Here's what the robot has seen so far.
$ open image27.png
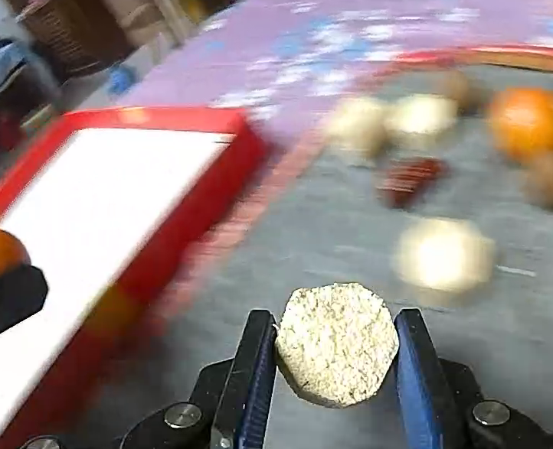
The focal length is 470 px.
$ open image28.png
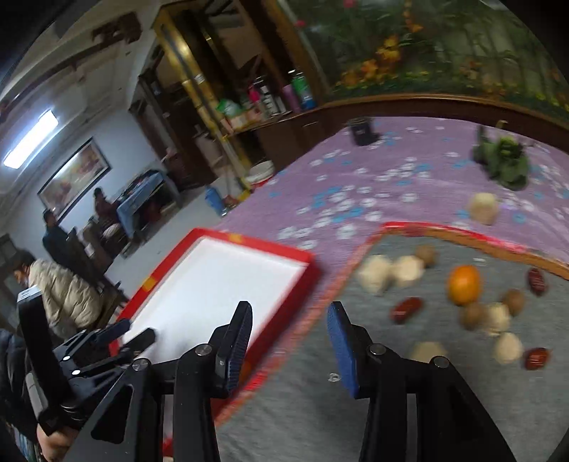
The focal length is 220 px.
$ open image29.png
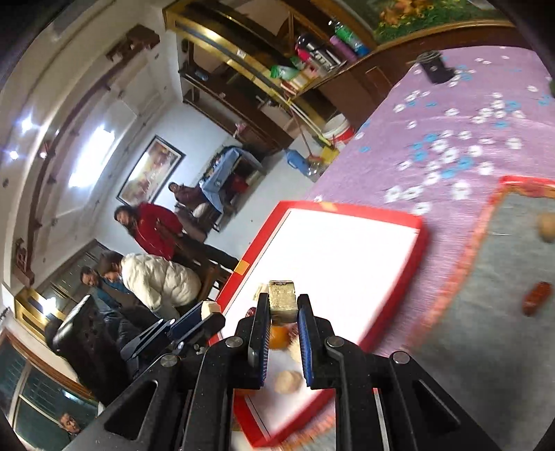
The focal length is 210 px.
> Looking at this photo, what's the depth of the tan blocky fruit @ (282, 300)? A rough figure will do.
Roughly 110 mm.
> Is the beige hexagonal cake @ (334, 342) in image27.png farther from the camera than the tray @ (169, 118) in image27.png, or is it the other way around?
The tray.
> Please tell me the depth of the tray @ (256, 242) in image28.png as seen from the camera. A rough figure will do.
Roughly 284 mm.
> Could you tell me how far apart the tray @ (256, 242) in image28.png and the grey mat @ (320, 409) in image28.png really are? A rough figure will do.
Roughly 210 mm.
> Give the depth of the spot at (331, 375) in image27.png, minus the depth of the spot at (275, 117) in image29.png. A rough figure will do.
-3306 mm.
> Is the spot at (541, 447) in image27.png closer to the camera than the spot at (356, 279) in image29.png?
Yep.
